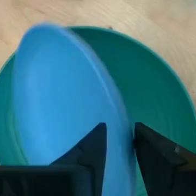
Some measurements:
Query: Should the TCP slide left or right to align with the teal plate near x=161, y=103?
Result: Right
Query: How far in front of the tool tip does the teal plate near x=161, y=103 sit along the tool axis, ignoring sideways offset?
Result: 9.3 centimetres
